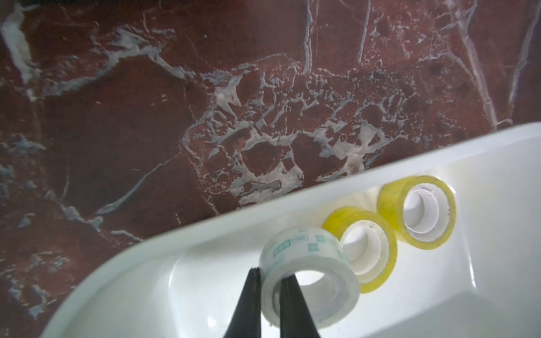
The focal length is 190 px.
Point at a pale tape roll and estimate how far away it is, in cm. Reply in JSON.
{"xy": [303, 248], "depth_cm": 8.1}
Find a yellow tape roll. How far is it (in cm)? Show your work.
Location: (427, 230)
Opposite edges: (413, 177), (420, 248)
Span in the image = √((420 - 413)² + (248 - 177)²) = 71 px
Physical span ≈ 4.4 cm
Distance from the camera = focal length · physical span / span in the image = 190 · 4.4 / 71 = 11.8 cm
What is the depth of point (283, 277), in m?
0.08
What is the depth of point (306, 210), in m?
0.13
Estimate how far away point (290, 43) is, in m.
0.13
